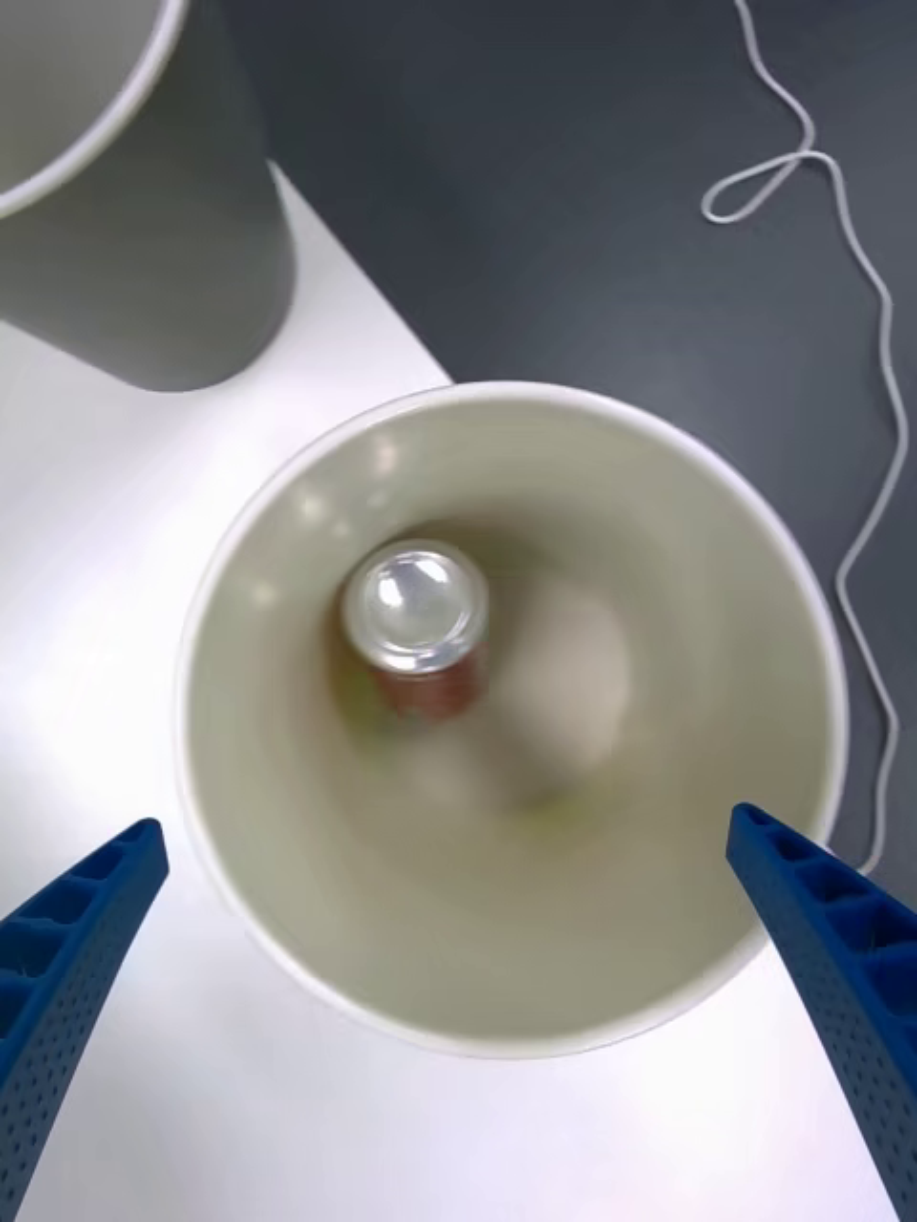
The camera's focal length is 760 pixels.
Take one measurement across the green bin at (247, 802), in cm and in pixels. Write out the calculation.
Physical span ≈ 20.4 cm
Opposite edges: (341, 997), (676, 432)
Span in pixels = sqrt((676 - 341)^2 + (997 - 432)^2) = 657 px
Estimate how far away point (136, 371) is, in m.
0.44
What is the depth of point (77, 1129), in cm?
46.8
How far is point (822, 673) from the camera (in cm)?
23.9
